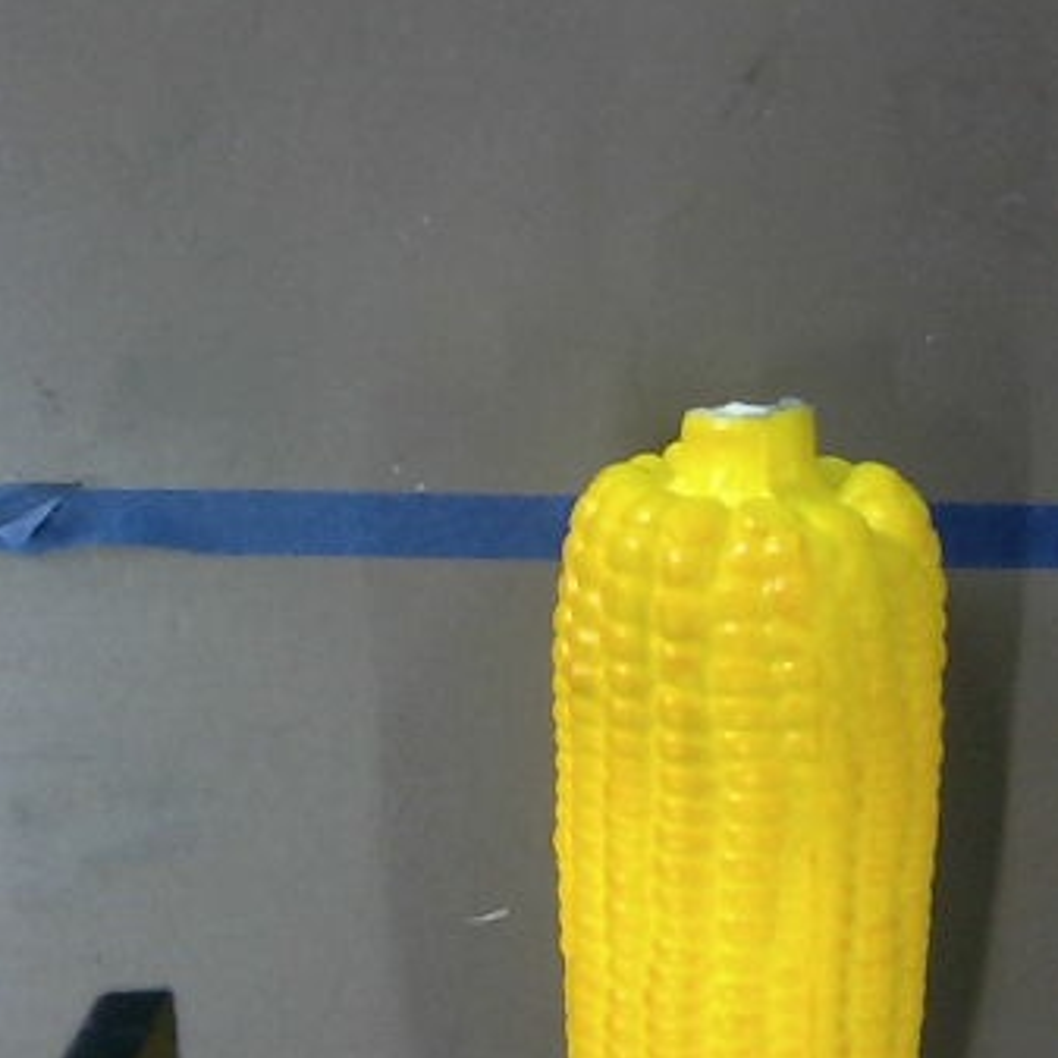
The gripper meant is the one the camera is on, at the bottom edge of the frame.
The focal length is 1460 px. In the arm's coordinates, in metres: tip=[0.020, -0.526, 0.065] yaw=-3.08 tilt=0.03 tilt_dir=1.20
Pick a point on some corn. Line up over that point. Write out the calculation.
Corn: pixel (755, 588)
Going straight down, the gripper lands at: (602, 911)
Offset right in the picture ≈ 0.018 m
Offset up in the picture ≈ 0.043 m
Picture right, in the arm's axes = (cos(yaw), sin(yaw)) = (cos(-3.08), sin(-3.08)) = (-0.998, -0.062)
Picture up, in the arm's axes = (-sin(yaw), cos(yaw)) = (0.062, -0.998)
Move = offset right * picture right + offset up * picture up = 0.018 * (-0.998, -0.062) + 0.043 * (0.062, -0.998) = (-0.015, -0.044) m
Goal = tip + move = (0.020, -0.526) + (-0.015, -0.044) = (0.005, -0.570) m
Length of the move = sqrt((-0.015)^2 + (-0.044)^2) = 0.046 m
Lined up before the move (within 0.02 m)? 0.046 >= 0.02, so no
